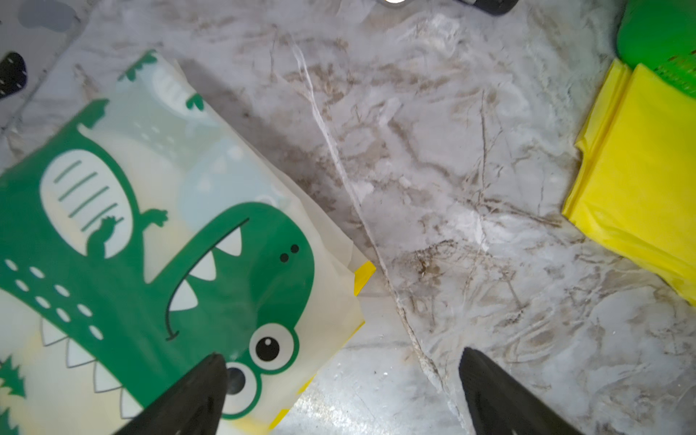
> If I drew a straight line from the green dinosaur at (131, 290) to the spot at (428, 61), how long would it be, in cm?
27.8 centimeters.
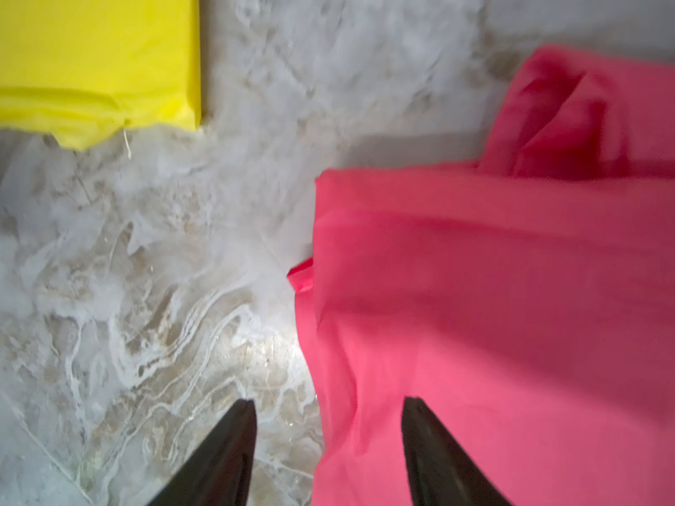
> If I drew a straight line from the spot at (111, 395) to the plain yellow folded raincoat at (62, 57), how long would it be, in cm?
21.7 centimeters.
